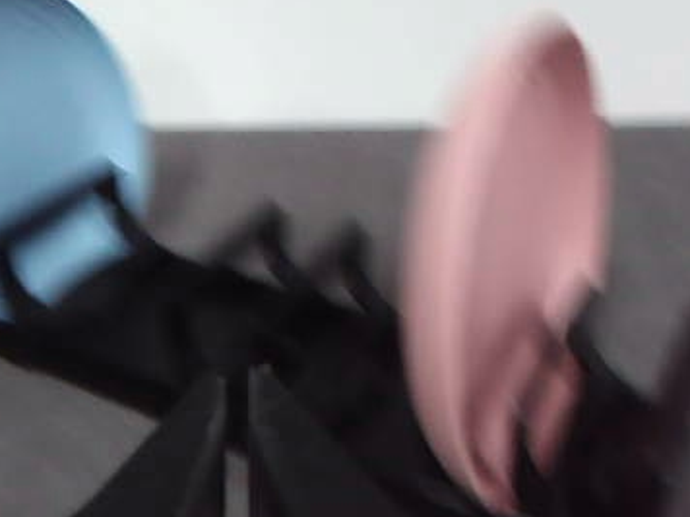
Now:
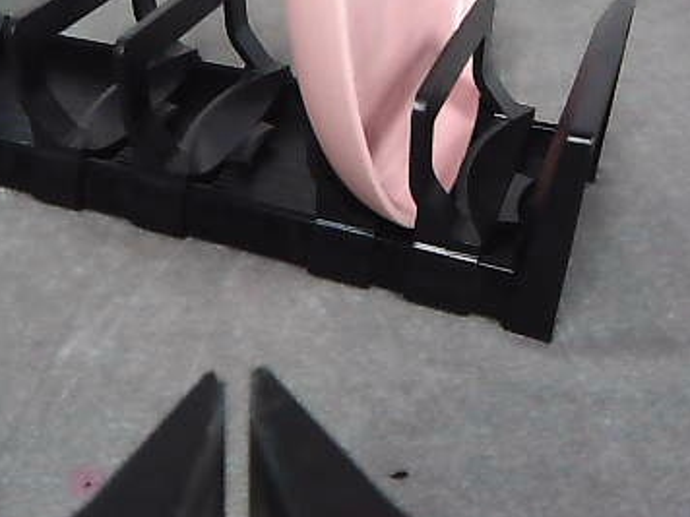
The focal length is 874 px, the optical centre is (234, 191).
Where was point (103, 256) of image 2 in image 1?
hidden
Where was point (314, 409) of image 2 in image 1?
out of view
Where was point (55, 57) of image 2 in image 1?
[190, 281]
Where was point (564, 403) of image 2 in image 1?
out of view
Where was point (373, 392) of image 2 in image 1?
out of view
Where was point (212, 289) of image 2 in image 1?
out of view
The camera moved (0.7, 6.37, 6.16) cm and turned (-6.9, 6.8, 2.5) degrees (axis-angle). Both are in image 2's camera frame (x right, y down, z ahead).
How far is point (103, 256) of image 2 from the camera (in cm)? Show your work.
Same point in image 1: hidden, so can't triangulate
Depth by eye ≈ 33.9 cm
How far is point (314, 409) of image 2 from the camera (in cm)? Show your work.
Same point in image 1: out of view, so can't triangulate
Depth by eye ≈ 27.2 cm
